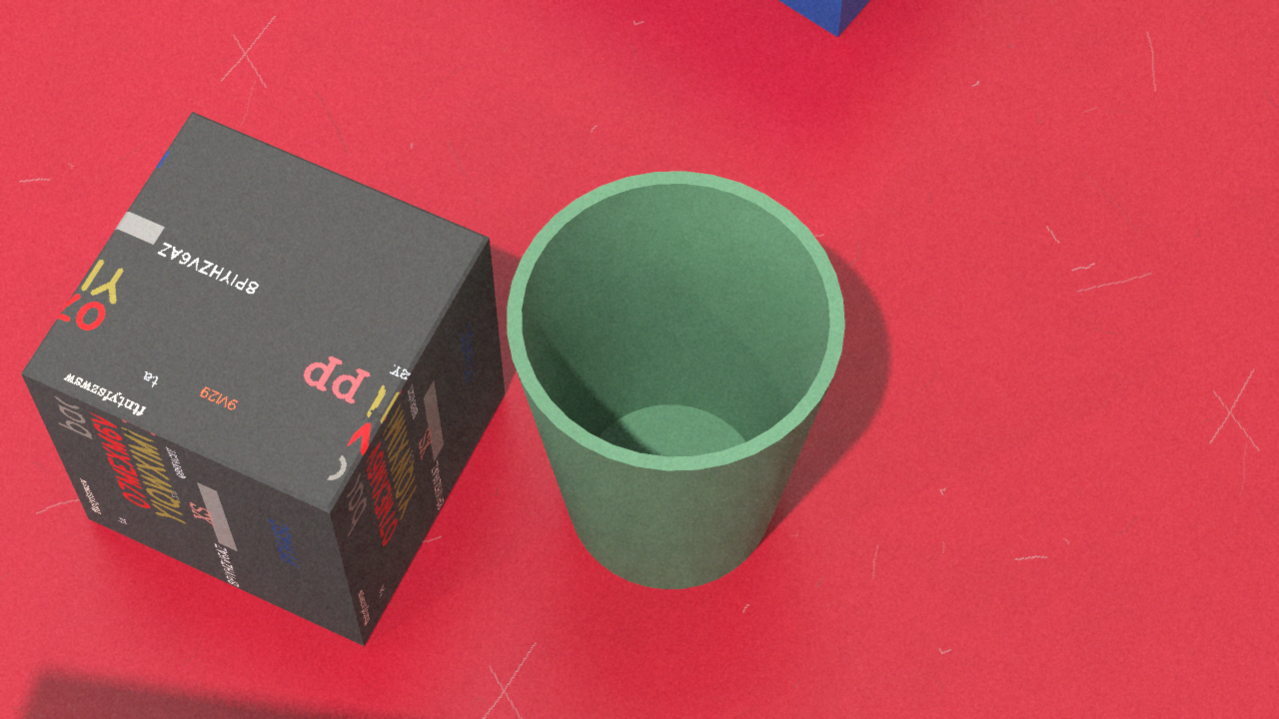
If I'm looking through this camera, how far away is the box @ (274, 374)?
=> 0.538 m.
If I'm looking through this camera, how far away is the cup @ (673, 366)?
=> 0.602 m.
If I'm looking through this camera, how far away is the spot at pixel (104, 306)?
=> 0.545 m.
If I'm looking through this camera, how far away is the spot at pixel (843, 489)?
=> 0.610 m.
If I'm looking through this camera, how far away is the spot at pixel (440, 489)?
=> 0.599 m.
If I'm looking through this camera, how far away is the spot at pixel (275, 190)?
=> 0.558 m.
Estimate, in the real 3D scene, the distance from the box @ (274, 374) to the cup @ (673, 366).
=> 0.104 m.
